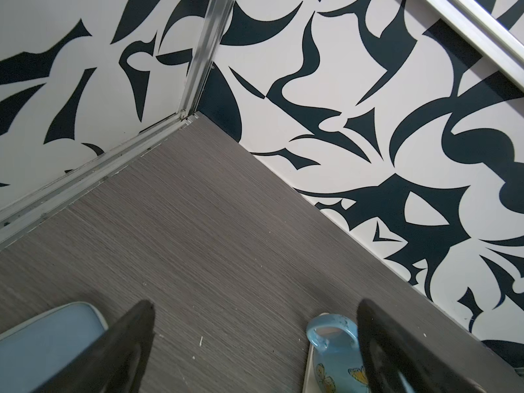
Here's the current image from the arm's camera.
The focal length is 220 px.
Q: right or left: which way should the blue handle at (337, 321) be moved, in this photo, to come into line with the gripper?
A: left
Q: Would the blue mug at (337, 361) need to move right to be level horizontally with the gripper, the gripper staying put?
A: no
